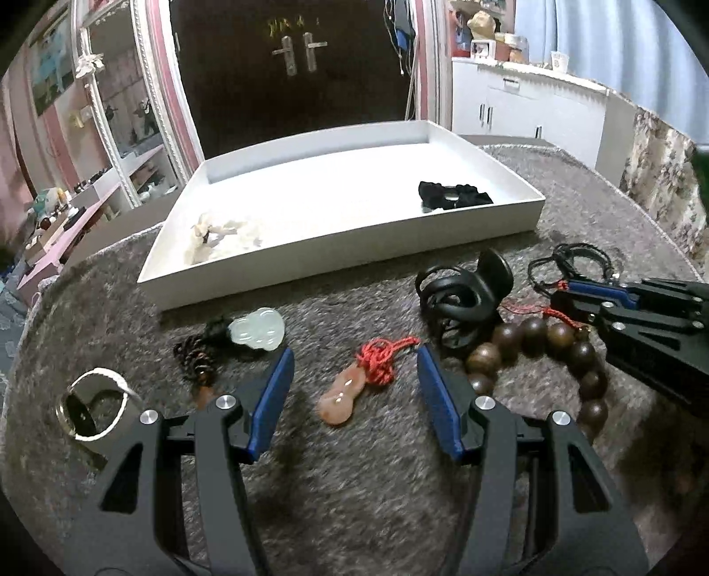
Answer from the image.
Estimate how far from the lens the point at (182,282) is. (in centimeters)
Its depth is about 16.1 cm.

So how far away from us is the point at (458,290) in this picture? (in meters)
About 0.133 m.

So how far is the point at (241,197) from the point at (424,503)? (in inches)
roughly 12.6 in

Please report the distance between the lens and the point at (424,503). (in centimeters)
I'd estimate 8.9 cm.

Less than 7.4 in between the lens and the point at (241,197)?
No.

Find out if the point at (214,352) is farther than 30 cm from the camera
No.

